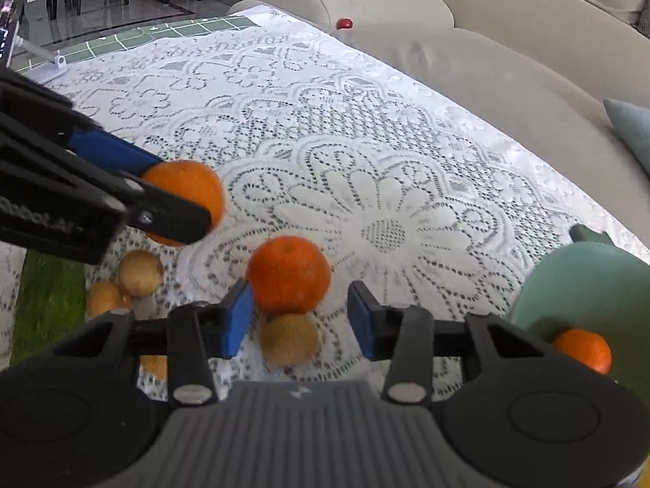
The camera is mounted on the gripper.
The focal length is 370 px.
Taking the smaller orange fruit at x=583, y=349 as the fixed target, in which direction, right or left, must the small brown fruit at x=290, y=338 travel within the frame?
right
For grasp planning: is the width of the small brown fruit at x=290, y=338 less than 12 millimetres? Write 1 for yes and 0 for no.
0
